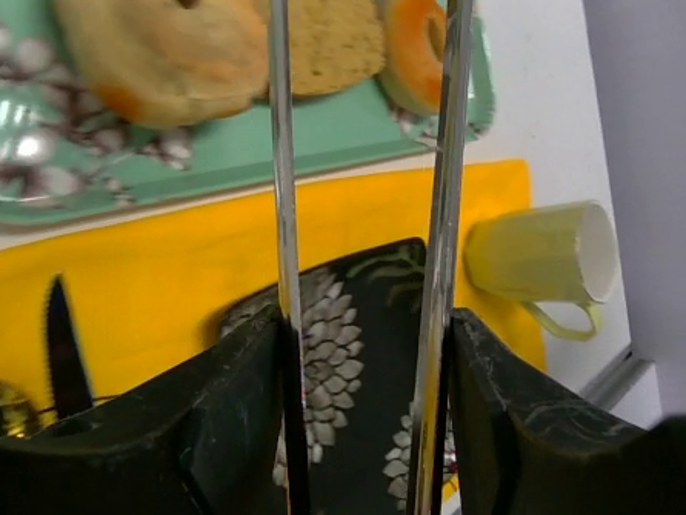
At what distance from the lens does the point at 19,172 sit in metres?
0.28

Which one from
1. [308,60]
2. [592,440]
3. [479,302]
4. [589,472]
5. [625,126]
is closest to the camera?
[589,472]

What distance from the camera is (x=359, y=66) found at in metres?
0.41

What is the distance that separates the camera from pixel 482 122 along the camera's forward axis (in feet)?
1.78

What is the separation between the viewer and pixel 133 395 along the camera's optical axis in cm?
9.4

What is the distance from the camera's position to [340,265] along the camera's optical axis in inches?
15.40

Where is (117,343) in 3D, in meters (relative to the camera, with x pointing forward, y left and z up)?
(0.310, 0.112, -0.043)

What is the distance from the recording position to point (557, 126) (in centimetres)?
67.4

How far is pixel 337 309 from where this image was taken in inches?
16.01

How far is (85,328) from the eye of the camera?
0.30 meters

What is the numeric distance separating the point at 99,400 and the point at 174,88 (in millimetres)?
154

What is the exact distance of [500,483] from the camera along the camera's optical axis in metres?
0.08

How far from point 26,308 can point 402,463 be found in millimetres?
281

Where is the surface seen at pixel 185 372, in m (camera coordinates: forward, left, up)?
(0.103, 0.026, -0.019)

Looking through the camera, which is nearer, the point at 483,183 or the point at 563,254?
the point at 563,254

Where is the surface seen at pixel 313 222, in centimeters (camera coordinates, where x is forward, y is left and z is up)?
(39.9, 1.9, 2.3)

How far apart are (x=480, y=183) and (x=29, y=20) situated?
37.0cm

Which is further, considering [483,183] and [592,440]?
[483,183]

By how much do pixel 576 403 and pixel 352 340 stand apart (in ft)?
1.10

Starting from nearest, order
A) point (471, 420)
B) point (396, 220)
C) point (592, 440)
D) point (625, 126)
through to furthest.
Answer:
1. point (592, 440)
2. point (471, 420)
3. point (396, 220)
4. point (625, 126)

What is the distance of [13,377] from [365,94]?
11.49 inches

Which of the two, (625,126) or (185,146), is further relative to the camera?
(625,126)

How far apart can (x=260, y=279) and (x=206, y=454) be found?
0.920 ft
